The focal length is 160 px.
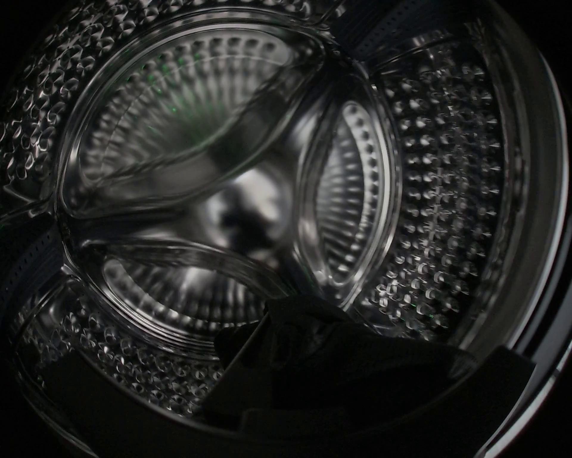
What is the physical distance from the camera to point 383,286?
230 millimetres

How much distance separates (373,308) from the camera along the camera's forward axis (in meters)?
0.233

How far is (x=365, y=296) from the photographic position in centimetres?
25.1

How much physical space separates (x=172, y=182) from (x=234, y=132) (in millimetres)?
68

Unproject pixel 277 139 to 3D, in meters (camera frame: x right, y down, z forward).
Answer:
(-0.007, -0.080, 0.128)

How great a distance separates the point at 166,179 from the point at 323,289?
0.235 m

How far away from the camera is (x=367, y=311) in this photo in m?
0.238

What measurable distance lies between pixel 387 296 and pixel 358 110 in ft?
0.975

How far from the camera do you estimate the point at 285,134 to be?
0.425 feet

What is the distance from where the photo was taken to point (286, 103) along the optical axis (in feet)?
0.397

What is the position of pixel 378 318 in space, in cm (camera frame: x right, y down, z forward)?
(16.1, 15.5, 21.8)

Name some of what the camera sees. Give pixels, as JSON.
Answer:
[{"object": "shiny drum wall", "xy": [440, 178]}]

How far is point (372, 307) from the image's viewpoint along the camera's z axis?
236 mm

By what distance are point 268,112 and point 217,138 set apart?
0.050 m

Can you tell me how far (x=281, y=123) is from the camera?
0.123 metres
